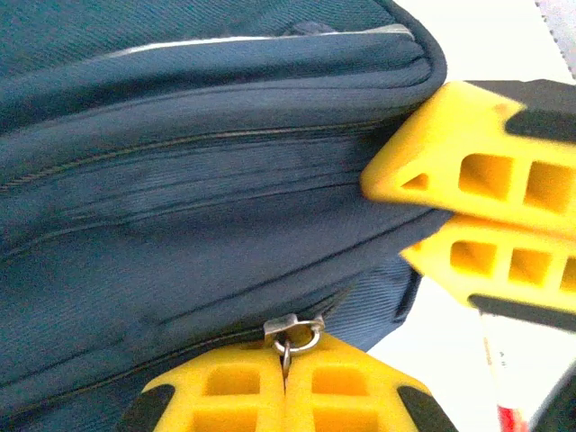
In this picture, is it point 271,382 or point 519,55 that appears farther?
point 519,55

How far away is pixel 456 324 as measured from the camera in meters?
0.301

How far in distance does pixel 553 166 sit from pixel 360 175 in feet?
0.150

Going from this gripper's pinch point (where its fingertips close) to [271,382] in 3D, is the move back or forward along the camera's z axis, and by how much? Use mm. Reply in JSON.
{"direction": "back", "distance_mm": 28}

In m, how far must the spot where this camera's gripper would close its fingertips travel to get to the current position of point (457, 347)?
0.262

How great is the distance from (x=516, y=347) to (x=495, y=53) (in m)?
0.317

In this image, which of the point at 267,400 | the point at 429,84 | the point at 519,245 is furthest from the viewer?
the point at 429,84

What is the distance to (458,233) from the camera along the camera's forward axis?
0.281 feet

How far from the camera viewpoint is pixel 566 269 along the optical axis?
84 millimetres

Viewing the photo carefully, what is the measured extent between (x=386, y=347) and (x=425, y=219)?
21.2 cm

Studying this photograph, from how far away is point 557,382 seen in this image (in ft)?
1.097

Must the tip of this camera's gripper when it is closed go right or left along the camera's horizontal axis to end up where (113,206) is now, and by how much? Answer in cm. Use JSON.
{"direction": "left", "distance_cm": 4.2}

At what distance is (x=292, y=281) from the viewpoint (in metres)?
0.084

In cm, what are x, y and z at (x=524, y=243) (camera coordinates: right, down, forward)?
(5.6, 0.6, 8.1)

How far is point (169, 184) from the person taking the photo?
0.088m

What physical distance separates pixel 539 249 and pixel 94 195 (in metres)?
0.105

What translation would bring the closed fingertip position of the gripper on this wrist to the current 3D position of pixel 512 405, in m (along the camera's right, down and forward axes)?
(0.201, 0.129, 0.213)

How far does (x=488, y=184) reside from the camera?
0.082m

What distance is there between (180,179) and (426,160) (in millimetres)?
59

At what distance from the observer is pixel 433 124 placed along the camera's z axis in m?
0.088

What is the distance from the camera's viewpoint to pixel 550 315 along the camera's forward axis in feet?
0.282

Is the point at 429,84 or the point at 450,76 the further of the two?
the point at 450,76

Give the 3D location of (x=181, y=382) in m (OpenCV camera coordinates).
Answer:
(-0.019, 0.030, 0.065)

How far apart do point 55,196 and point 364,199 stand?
77 millimetres

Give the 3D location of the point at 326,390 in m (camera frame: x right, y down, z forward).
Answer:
(0.009, 0.035, 0.073)

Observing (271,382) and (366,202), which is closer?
(271,382)

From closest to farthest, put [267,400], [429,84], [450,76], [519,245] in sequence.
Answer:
[267,400]
[519,245]
[429,84]
[450,76]
